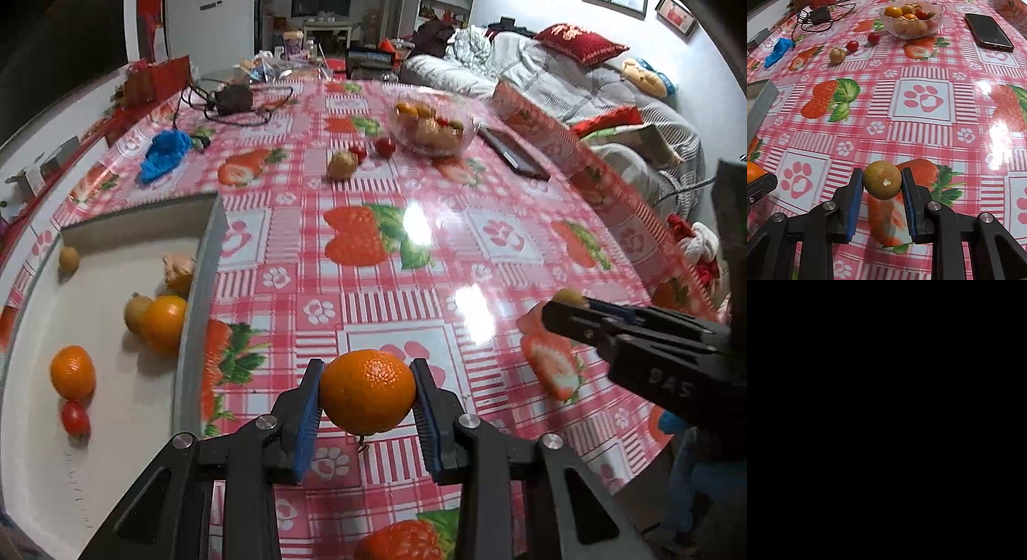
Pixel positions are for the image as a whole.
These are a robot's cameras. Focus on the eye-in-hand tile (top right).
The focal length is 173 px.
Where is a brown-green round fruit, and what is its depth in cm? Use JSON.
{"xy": [882, 180], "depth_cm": 10.1}
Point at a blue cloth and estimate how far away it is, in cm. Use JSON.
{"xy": [779, 48], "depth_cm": 37.9}
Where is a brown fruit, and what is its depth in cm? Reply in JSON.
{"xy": [838, 55], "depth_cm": 26.6}
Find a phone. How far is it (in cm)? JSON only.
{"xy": [988, 32], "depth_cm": 25.3}
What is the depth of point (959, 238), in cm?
5.2
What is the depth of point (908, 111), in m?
0.191
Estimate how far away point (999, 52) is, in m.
0.228
